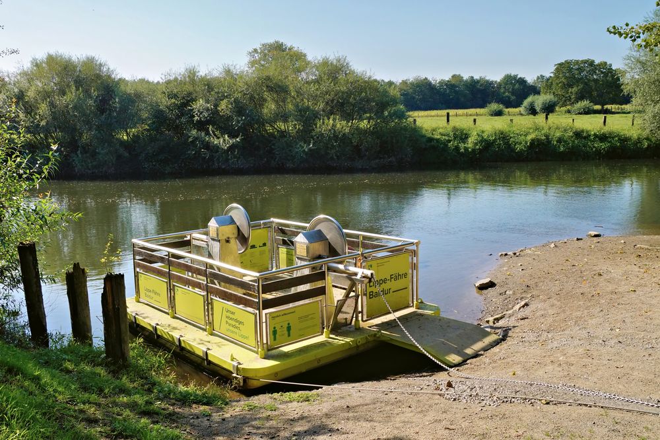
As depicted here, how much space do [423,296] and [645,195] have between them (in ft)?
72.2

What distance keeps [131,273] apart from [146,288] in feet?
17.5

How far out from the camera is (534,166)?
4716cm

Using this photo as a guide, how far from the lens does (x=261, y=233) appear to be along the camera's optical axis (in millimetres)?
12766

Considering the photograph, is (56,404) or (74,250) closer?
(56,404)

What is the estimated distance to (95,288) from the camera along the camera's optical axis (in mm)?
14602

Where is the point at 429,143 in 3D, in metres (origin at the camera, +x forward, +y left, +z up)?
(50.16, -8.83, 6.73)

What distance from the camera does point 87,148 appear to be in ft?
149

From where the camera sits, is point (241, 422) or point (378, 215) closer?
point (241, 422)

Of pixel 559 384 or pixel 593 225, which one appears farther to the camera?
pixel 593 225

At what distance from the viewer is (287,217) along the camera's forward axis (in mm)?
25750

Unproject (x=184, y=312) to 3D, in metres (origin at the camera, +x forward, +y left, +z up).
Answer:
(10.23, 2.62, -1.67)

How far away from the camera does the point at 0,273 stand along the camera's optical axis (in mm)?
10109

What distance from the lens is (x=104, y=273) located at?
16109 millimetres

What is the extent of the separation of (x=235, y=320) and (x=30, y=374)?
3.22 meters

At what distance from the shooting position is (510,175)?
136 feet

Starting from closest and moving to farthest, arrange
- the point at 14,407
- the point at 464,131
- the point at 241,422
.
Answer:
the point at 14,407
the point at 241,422
the point at 464,131

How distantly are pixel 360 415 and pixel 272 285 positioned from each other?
262 cm

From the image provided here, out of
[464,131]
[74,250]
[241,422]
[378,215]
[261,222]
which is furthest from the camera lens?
[464,131]

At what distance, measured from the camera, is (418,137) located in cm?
4959

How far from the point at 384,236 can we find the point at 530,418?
17.8 feet

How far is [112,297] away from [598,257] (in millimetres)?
12585

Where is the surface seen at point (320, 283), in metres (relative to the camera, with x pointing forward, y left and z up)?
(9.36, 0.16, -1.04)
